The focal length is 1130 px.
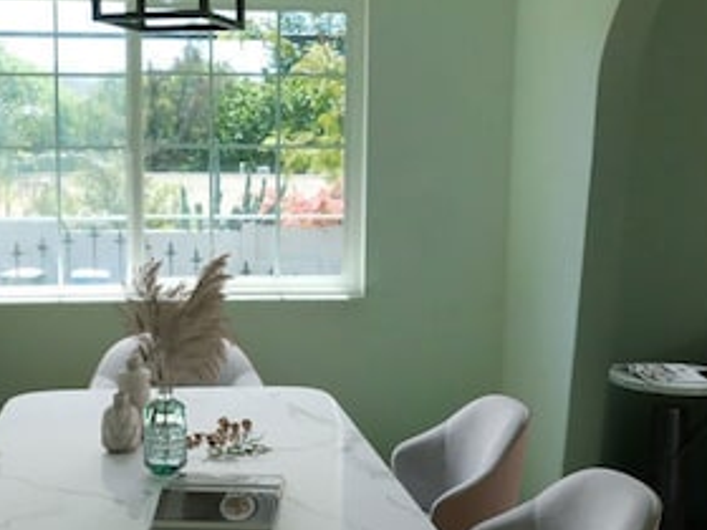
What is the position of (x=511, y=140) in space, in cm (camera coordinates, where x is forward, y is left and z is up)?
(490, -66, 52)

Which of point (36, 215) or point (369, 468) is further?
point (36, 215)

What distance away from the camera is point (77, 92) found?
457 centimetres

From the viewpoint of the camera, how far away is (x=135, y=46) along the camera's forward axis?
180 inches

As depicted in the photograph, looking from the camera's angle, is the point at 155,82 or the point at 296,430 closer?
the point at 296,430

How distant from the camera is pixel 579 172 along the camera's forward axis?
4179mm

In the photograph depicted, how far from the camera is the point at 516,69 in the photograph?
485cm

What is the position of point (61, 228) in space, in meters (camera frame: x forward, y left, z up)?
(4.60, 1.21, 0.15)

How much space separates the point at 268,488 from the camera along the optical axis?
2.33m

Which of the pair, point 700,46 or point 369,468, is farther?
point 700,46

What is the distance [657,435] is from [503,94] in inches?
61.1

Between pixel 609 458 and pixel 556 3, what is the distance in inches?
72.8

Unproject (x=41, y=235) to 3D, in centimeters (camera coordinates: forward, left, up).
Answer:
(458, 129, 12)

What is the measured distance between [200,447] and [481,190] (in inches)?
97.7

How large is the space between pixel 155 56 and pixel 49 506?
2.75m

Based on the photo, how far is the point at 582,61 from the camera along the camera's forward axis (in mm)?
4185

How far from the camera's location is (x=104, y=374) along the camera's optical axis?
3774 mm

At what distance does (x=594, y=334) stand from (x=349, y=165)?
127cm

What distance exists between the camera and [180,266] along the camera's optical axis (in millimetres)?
4707

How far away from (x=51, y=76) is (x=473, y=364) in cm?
216

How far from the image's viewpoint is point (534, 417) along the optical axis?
15.2 ft
